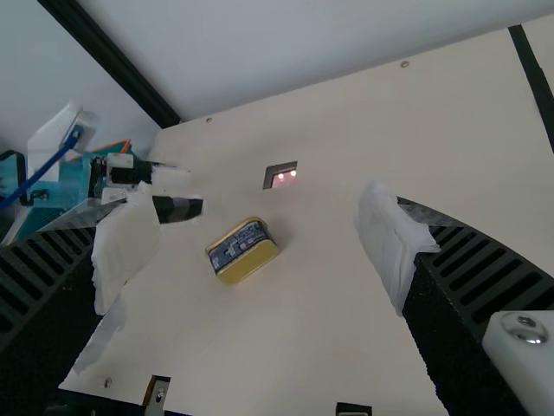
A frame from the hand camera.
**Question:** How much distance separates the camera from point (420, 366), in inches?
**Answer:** about 14.2 inches

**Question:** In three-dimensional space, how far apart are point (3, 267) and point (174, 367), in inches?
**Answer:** about 18.7 inches

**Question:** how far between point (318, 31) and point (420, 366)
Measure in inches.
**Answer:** about 22.7 inches

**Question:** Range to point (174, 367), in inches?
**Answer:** about 19.3 inches

